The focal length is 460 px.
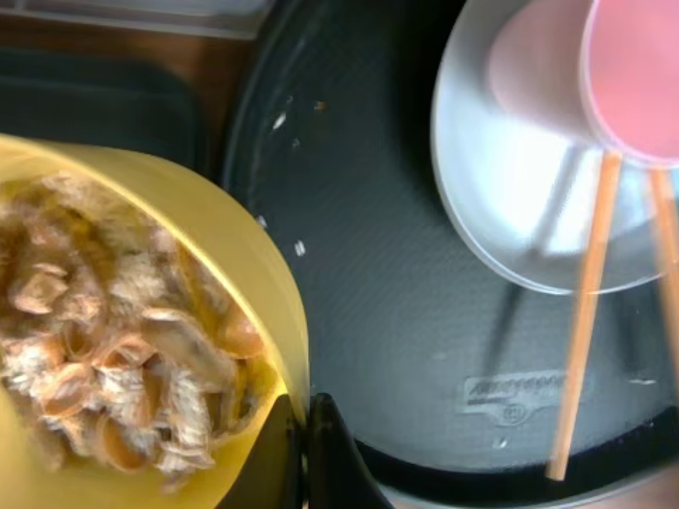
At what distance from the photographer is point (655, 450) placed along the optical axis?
310 mm

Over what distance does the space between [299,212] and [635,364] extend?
0.24 m

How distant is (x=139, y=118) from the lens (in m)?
0.20

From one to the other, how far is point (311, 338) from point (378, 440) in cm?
8.4

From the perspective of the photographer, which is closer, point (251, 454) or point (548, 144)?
point (251, 454)

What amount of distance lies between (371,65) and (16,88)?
0.16m

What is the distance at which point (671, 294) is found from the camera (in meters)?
0.29

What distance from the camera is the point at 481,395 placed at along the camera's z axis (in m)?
0.29

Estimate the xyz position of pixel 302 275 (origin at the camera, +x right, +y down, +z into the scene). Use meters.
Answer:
(-0.020, 0.011, 0.241)

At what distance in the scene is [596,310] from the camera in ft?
0.93

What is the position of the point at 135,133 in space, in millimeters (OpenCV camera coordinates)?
(-95, -56, 206)

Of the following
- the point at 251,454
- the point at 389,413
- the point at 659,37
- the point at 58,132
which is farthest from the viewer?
the point at 389,413

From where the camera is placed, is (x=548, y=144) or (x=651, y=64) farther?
(x=548, y=144)

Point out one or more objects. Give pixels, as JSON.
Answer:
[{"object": "yellow bowl", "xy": [217, 256]}]

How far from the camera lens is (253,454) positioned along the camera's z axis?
0.07 metres

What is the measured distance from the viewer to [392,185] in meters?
0.24

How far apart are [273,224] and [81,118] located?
0.10 m

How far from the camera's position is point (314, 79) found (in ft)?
0.70
